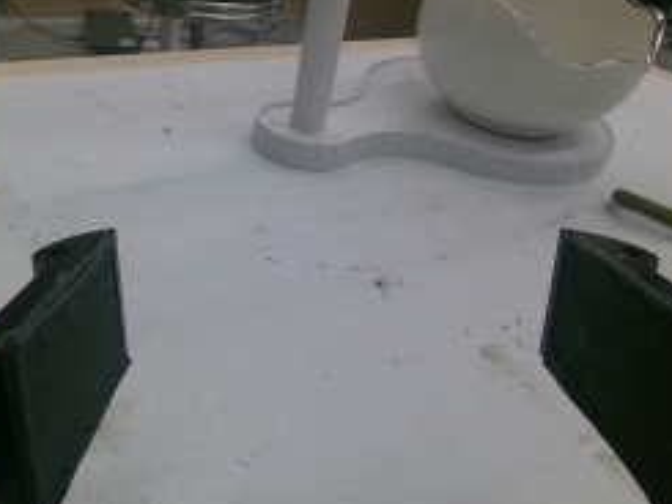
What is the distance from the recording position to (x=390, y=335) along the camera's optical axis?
23.0 centimetres

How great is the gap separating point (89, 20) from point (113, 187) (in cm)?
231.2

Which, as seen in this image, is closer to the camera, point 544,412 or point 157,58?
point 544,412

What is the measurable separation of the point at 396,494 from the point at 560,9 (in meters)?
0.349

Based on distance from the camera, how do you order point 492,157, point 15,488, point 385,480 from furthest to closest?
point 492,157
point 385,480
point 15,488

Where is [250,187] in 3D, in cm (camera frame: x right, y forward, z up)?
(-4.3, 29.5, 3.2)

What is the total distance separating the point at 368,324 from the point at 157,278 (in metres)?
0.084

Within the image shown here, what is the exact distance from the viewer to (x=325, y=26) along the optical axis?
0.301 metres

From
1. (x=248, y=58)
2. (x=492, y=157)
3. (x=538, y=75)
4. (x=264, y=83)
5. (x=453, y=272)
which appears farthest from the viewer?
(x=248, y=58)

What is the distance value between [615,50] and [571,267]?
0.334 metres

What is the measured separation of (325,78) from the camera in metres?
0.316

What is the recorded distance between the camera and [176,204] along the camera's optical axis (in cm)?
27.2

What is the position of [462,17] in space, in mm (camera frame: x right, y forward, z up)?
(68, 335, 129)

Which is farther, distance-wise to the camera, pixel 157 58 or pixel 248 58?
pixel 248 58

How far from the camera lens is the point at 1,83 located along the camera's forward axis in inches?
13.29

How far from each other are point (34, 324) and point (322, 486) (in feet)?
0.405

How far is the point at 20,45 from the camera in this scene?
2.000 m

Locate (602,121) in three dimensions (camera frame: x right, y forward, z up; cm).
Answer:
(18.2, 42.7, 9.0)

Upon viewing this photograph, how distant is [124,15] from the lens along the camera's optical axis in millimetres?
2301

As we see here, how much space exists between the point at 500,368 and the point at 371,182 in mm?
133

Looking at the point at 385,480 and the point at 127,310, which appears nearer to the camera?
the point at 385,480

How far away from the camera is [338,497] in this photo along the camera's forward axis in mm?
170

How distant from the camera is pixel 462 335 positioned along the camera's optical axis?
237mm
